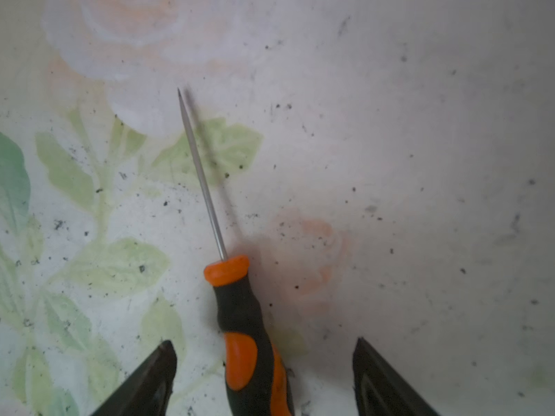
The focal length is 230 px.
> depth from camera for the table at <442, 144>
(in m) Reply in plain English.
It's roughly 0.099m from the lens.
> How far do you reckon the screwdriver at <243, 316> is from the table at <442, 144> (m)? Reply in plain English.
They're about 0.104m apart.
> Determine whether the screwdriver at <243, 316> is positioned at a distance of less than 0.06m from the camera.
no
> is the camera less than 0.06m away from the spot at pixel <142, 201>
no
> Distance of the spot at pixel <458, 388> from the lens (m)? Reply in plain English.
0.100m.
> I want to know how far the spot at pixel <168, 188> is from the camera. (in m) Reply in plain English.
Approximately 0.112m.
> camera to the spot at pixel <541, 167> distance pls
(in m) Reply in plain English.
It's roughly 0.096m from the lens.
